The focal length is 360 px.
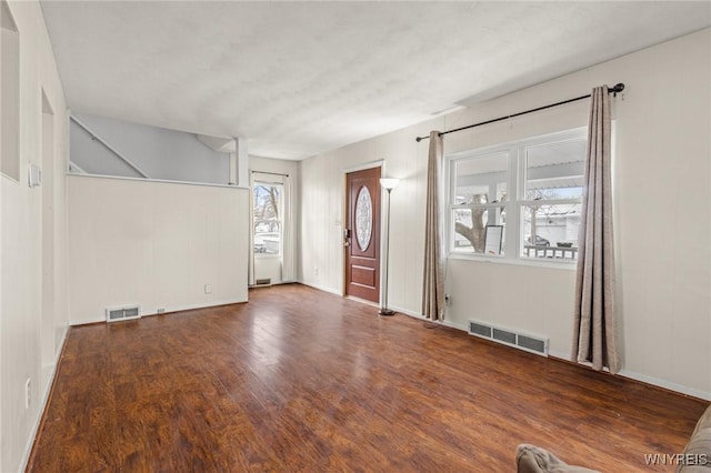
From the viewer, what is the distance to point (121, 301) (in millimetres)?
4707

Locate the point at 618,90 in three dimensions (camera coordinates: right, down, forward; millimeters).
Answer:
(2166, -1204, 2973)

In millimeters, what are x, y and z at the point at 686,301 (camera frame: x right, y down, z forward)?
(2467, 485, 2691)

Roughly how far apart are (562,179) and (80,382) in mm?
4538

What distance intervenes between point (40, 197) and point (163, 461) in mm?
1936

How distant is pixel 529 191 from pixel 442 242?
1.16 metres

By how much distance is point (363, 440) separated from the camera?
210 cm

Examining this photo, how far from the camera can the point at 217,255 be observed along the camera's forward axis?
18.2 feet

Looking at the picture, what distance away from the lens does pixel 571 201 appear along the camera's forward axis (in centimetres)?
337

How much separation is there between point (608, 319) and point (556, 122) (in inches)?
71.9

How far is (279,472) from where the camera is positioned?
5.97ft

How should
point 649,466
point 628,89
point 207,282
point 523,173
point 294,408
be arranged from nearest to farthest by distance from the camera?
point 649,466, point 294,408, point 628,89, point 523,173, point 207,282

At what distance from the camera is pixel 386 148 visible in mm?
5398

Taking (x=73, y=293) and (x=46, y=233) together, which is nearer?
(x=46, y=233)

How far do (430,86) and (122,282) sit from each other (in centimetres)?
448

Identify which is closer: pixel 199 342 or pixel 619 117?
pixel 619 117

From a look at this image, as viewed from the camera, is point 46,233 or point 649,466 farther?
point 46,233

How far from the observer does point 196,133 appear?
5.65 meters

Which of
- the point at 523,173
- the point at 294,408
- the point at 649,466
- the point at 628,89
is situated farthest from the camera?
the point at 523,173

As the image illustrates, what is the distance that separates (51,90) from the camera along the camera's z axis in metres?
2.97

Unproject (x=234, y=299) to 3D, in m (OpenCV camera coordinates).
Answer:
(-1.91, 0.99, 5.71)

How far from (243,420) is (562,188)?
11.0 ft

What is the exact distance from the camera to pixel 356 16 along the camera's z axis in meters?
2.43
